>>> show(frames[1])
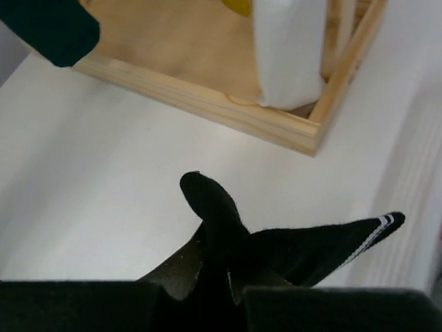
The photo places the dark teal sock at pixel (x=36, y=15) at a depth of 378 mm.
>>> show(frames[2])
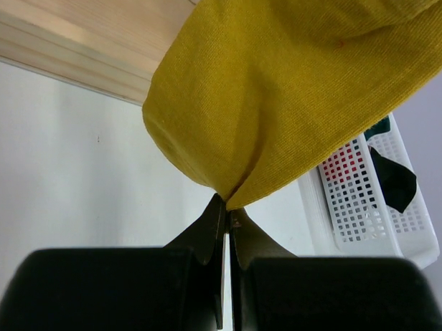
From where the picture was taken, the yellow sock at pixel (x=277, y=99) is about 92 mm away.
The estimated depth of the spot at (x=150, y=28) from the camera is 327 mm.
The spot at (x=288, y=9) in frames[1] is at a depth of 225 mm.
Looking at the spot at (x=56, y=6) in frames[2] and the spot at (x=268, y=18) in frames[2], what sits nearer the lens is the spot at (x=268, y=18) in frames[2].
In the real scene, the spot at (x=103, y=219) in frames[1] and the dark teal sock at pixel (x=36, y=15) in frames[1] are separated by 257 mm, point to point.
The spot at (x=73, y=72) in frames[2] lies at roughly 232 mm from the camera.
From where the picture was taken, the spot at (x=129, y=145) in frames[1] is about 473 mm away.
